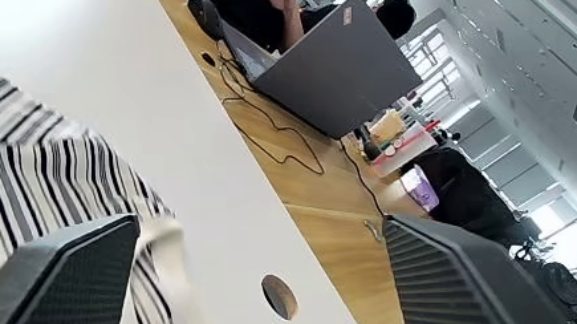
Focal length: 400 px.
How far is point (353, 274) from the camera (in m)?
0.559
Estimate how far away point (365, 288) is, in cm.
55.2
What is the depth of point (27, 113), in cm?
29.0
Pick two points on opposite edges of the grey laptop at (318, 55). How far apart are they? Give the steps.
Actual span ≈ 23.9 cm
Edge pixels: (263, 93), (376, 16)
Span in pixels = √((376 − 263)² + (93 − 16)²) = 137 px
